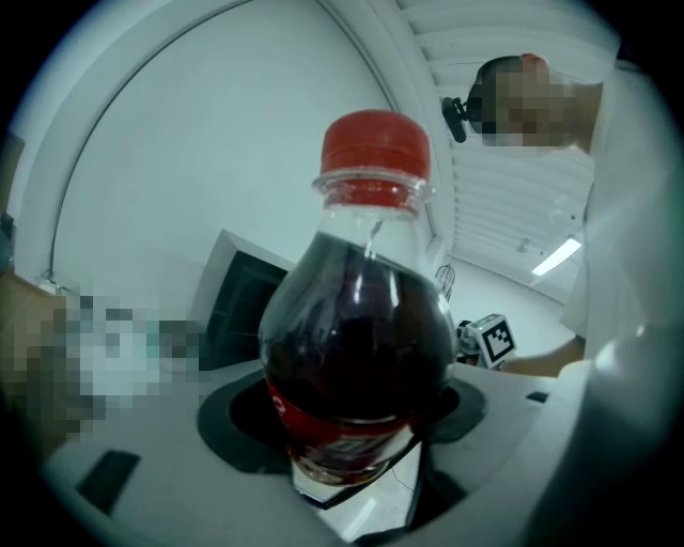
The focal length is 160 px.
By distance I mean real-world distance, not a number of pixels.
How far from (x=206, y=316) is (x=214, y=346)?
2.18 inches

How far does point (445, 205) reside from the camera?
2.082 meters

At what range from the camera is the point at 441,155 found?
1.419 meters

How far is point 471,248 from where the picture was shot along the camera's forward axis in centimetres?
287.7

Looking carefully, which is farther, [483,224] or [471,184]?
[483,224]

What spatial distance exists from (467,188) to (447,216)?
59.1 cm

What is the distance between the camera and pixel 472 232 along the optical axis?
8.001ft

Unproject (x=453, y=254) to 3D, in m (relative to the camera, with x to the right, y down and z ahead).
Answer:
(2.508, -0.415, 3.247)

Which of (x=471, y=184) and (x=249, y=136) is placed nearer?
(x=249, y=136)

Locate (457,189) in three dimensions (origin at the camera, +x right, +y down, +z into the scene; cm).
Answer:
(165.1, -120.6, 188.8)

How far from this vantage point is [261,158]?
0.606m

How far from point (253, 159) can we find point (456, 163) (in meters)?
2.211

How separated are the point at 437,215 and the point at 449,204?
0.247 meters

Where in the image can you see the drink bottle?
(358, 342)

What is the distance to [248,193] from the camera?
2.085ft

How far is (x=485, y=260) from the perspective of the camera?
2.779m

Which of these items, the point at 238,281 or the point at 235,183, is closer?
the point at 238,281

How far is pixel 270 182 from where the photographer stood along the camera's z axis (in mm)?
685
